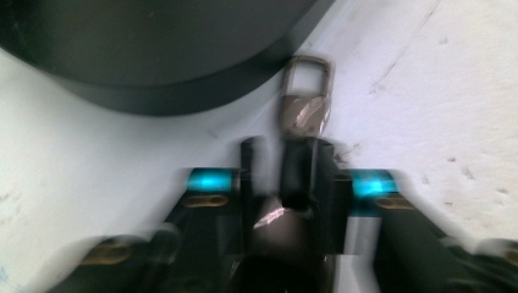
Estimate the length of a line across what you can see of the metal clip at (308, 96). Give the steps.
Physical size ≈ 2.2 cm
Edges: (282, 95), (328, 97)
Size in the image = √((328 - 282)² + (97 - 95)²) = 46 px
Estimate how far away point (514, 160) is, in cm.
12.2
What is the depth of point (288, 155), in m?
0.093
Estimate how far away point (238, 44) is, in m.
0.126
